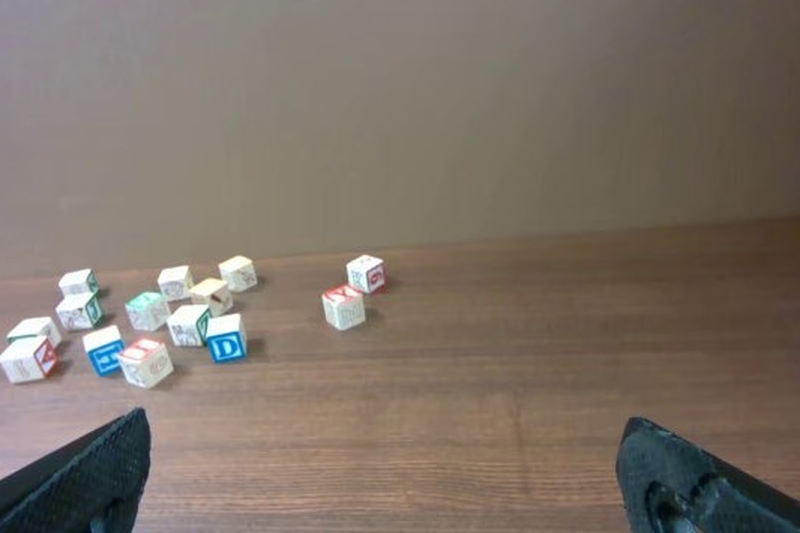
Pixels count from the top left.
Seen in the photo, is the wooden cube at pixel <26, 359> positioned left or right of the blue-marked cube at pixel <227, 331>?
left
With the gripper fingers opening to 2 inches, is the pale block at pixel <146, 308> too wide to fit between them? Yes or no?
no
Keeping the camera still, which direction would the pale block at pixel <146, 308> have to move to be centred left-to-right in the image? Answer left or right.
right
